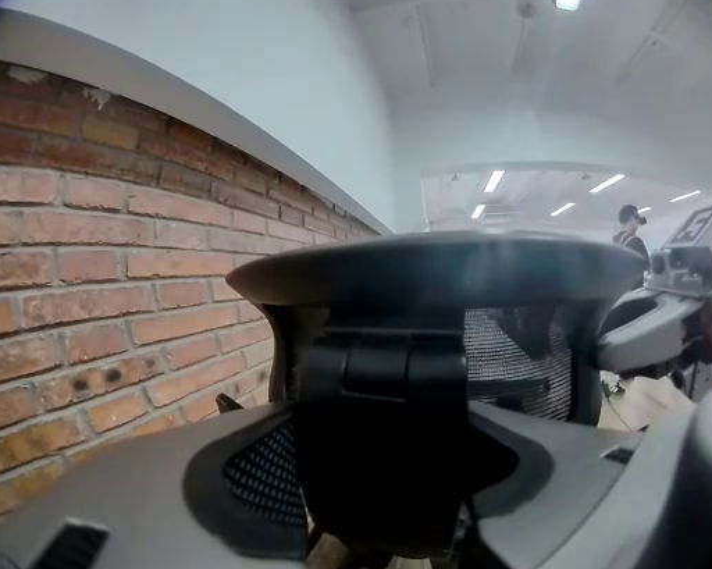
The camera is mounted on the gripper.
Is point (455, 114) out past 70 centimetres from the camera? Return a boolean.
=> true
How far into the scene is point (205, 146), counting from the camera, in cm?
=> 37.0
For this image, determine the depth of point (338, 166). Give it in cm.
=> 69.7
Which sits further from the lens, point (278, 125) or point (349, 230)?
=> point (349, 230)
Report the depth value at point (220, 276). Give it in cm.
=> 42.4
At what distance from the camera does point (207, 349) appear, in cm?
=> 37.6
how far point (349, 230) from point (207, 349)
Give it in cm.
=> 87.6
